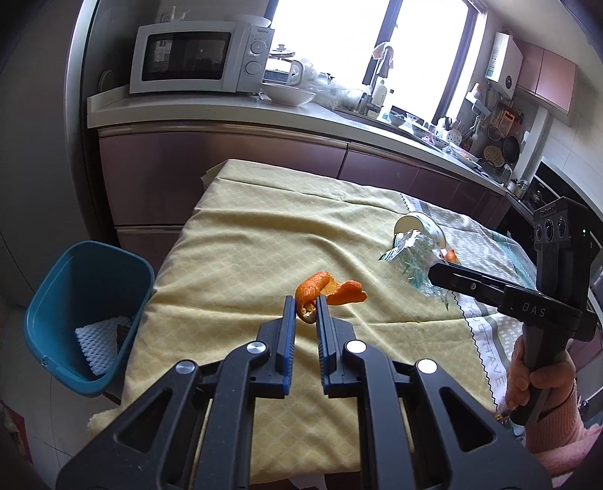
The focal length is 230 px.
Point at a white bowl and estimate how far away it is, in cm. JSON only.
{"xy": [281, 94], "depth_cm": 61.5}
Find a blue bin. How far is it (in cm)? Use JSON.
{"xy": [116, 286], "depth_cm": 27.6}
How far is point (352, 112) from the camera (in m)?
1.018
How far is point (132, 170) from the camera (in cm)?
47.3
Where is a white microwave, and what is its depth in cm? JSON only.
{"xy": [235, 55], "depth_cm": 49.8}
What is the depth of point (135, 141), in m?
0.427
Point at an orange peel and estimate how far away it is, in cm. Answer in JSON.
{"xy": [321, 283], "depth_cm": 13.6}
